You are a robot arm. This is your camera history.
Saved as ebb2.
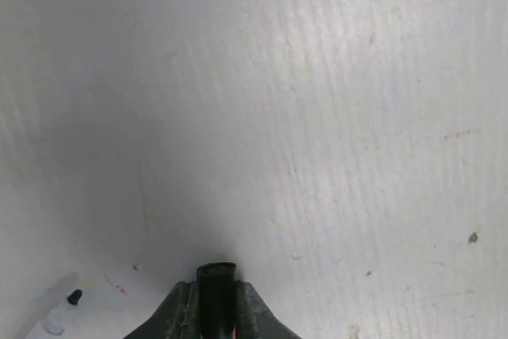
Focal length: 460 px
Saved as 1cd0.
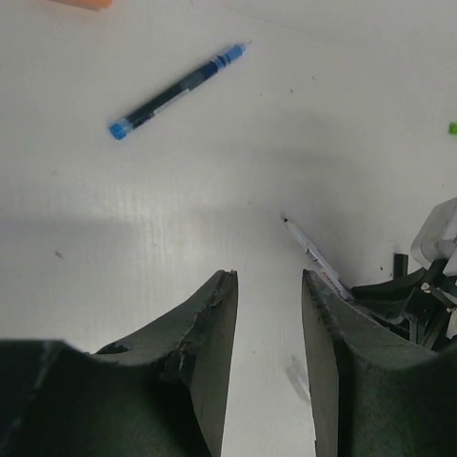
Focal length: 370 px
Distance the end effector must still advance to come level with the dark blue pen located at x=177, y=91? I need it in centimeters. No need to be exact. 14 centimetres
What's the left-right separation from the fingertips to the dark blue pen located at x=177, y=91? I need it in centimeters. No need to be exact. 6 centimetres left
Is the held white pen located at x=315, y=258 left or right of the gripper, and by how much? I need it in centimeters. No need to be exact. 4 centimetres right
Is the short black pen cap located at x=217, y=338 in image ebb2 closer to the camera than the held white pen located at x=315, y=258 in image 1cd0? yes
